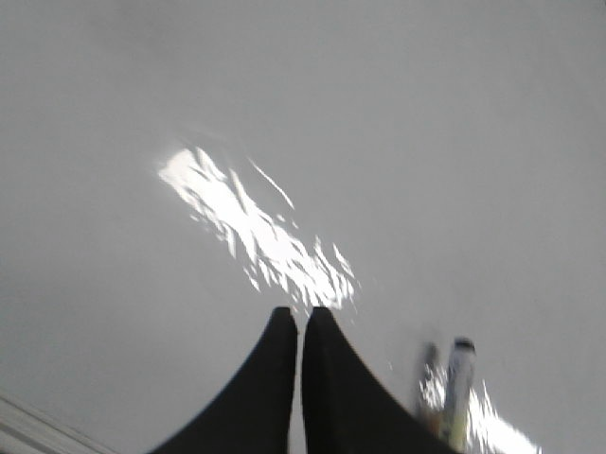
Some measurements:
farther from camera (pixel 235,323 vs the whiteboard at 426,114)	The whiteboard at 426,114.
pixel 238,267-to-marker at 456,392 depth gap	3.4 in.
pixel 34,336 z distance from camera	7.2 in.
viewer distance to pixel 220,388	8.9 in.
